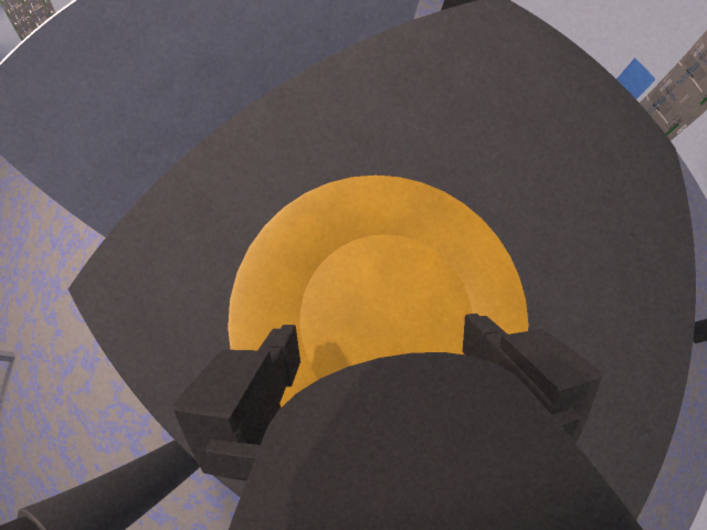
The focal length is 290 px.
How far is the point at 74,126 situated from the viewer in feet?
0.845

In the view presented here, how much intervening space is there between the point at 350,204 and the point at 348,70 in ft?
0.651

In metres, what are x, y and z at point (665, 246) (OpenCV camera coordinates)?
(0.535, -0.031, 0.290)

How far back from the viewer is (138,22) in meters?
0.232

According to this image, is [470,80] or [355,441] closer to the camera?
[355,441]

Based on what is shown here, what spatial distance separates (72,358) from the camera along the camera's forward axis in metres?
0.715

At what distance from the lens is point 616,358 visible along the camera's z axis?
0.719ft

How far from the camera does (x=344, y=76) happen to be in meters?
0.287

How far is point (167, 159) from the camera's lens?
48.8 centimetres

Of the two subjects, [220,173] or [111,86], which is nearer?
[220,173]

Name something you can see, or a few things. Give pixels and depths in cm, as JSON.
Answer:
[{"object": "plate", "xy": [372, 276], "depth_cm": 21.3}]

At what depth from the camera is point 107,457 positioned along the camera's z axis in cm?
62.6

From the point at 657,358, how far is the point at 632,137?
46.9 centimetres

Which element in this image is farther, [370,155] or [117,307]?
[370,155]

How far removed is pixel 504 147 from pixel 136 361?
41.4cm

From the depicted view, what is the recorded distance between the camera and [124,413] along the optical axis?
699 millimetres

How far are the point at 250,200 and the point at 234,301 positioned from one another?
8.8 cm

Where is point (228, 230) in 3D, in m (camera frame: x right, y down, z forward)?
(-0.100, -0.028, 0.216)
